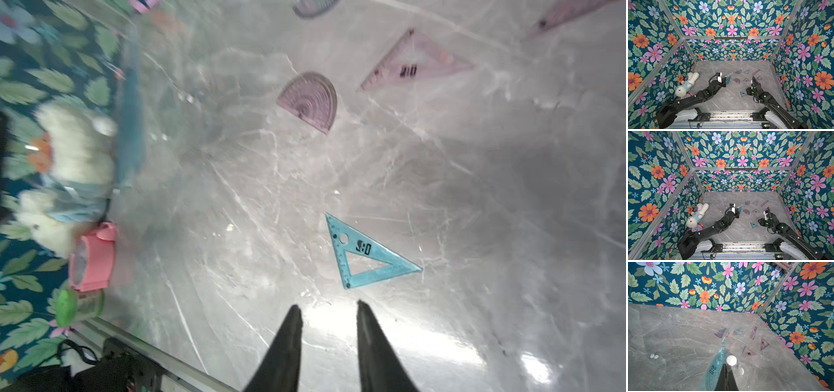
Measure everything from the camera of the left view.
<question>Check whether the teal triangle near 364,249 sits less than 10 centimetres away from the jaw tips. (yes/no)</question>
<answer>No</answer>
